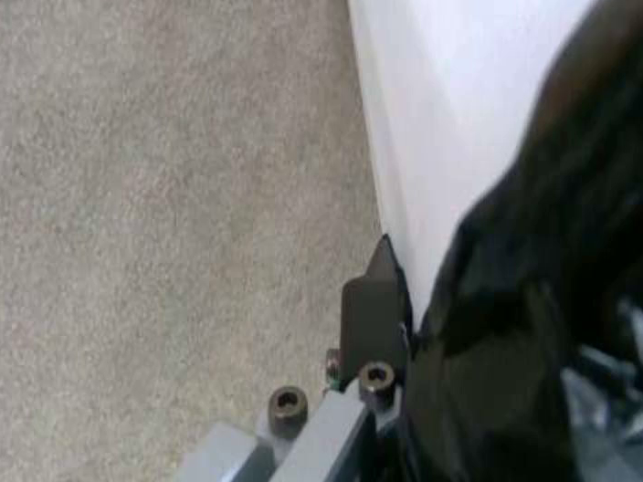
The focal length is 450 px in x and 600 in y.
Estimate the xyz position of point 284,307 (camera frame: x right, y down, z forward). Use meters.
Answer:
(-0.027, 0.037, 0.336)

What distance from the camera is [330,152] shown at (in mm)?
347

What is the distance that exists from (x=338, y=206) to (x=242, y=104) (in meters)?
0.094

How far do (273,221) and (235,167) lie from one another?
3.9cm

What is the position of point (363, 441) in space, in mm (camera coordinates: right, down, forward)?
(8, 28, 82)

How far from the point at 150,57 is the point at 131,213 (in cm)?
7.2

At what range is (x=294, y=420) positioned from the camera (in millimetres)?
90

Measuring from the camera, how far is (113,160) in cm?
27.6

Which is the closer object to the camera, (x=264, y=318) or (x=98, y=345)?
(x=98, y=345)

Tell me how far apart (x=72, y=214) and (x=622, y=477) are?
280 mm

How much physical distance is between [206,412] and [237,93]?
6.44 inches

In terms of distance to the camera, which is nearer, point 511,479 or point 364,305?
point 511,479

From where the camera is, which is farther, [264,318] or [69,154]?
[264,318]

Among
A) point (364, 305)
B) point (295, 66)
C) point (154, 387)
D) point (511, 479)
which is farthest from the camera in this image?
point (295, 66)

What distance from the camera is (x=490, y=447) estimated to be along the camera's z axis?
0.062m

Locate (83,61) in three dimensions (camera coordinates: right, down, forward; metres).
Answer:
(-0.134, -0.076, 0.268)

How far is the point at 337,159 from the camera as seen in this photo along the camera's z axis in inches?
13.84

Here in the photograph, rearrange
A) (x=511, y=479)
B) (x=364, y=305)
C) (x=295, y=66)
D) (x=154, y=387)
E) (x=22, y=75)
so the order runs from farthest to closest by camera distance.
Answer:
(x=295, y=66), (x=154, y=387), (x=22, y=75), (x=364, y=305), (x=511, y=479)

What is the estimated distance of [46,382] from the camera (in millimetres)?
264

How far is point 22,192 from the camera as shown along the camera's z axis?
0.843 feet

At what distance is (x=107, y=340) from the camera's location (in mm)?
278

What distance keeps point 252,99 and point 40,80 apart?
0.119 meters

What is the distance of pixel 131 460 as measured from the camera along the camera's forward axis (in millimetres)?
288
